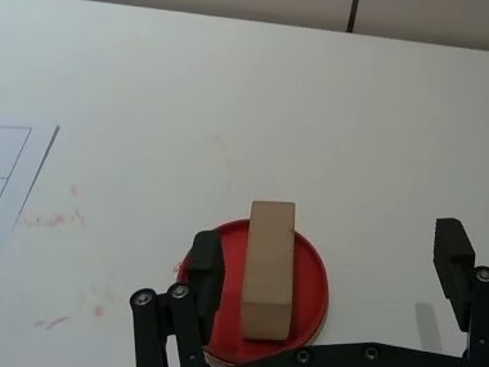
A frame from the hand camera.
Question: Measured side to side, is the stamp larger than 5 centimetres? True or false?
Answer: False

Question: Estimate the distance between the camera and the stamp. (Unit: centimetres) Number only.
Answer: 19.5

Question: Sanity check: how long is the stamp really in centimetres? Number only.
Answer: 5.4

